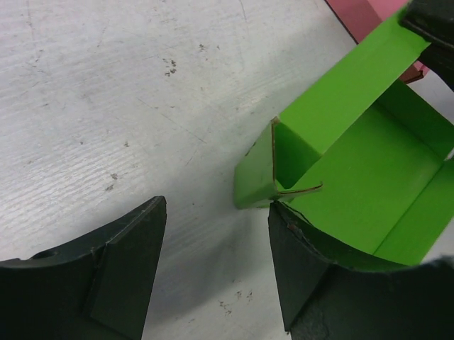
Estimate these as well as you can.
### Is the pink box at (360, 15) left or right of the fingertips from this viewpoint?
right

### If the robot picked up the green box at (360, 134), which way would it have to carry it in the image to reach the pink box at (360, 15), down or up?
up

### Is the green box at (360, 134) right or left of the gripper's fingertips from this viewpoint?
right

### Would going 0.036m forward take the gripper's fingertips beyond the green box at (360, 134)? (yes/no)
no

